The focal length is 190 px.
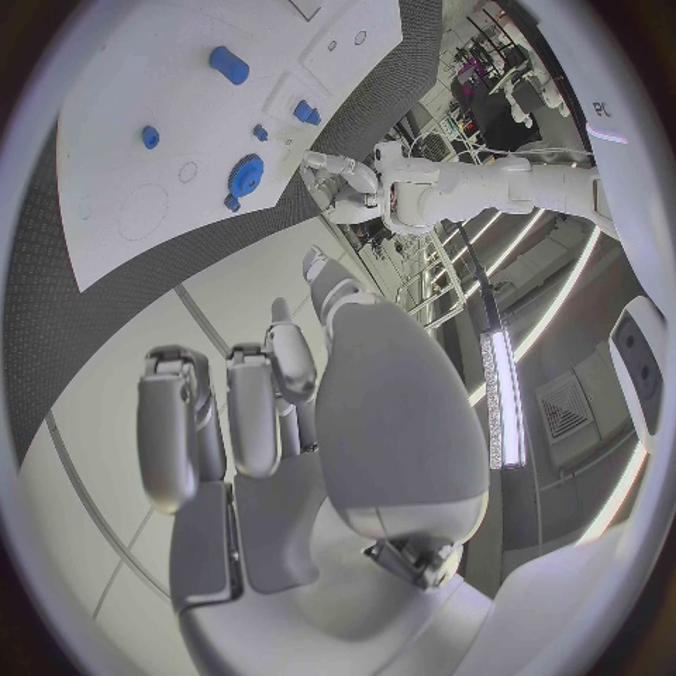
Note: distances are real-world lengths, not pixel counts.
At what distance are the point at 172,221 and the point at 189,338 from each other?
926 millimetres

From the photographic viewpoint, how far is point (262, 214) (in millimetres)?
391

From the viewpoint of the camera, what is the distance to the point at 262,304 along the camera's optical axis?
1.16 m

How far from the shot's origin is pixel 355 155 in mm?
492

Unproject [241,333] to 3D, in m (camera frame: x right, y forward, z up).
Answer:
(-0.546, 1.071, 0.021)

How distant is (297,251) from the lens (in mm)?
1319

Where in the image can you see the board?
[127, 99]

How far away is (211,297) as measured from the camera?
39.17 inches

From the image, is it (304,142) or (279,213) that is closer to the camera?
(304,142)

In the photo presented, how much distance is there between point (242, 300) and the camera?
1.10m

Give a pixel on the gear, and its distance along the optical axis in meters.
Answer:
(247, 175), 0.222 meters

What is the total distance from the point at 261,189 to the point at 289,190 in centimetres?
11.6

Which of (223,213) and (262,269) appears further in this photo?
(262,269)

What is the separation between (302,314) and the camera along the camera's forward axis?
127.7 cm

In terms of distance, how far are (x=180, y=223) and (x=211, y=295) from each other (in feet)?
3.11

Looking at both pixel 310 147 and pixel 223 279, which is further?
pixel 223 279

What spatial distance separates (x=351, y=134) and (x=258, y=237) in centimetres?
32.9

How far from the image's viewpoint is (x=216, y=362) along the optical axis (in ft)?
3.15

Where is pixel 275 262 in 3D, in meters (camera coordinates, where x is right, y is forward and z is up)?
(-0.391, 1.242, 0.417)
